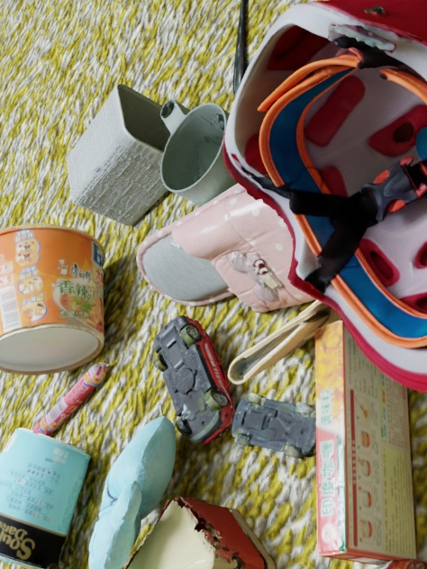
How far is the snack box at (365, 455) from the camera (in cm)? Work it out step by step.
Endpoints: (340, 320), (350, 560)
True size ~ 16.3 cm
Size in pixels = sqrt((350 - 340)**2 + (560 - 320)**2) = 240 px
Focal length ~ 830 px
Depth = focal length * true size / size in pixels = 830 * 16.3 / 240 = 56.4 cm
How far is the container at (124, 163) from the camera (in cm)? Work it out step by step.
Endpoints: (118, 84), (118, 223)
True size ~ 15.0 cm
Size in pixels = 223 - 84 = 139 px
Depth = focal length * true size / size in pixels = 830 * 15.0 / 139 = 89.6 cm
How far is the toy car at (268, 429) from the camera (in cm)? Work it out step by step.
Endpoints: (232, 422), (316, 438)
True size ~ 6.7 cm
Size in pixels = sqrt((316 - 232)**2 + (438 - 422)**2) = 86 px
Depth = focal length * true size / size in pixels = 830 * 6.7 / 86 = 64.7 cm
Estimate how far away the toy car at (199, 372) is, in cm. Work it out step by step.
Endpoints: (173, 318), (215, 439)
True size ~ 11.3 cm
Size in pixels = sqrt((215 - 173)**2 + (439 - 318)**2) = 128 px
Depth = focal length * true size / size in pixels = 830 * 11.3 / 128 = 73.3 cm
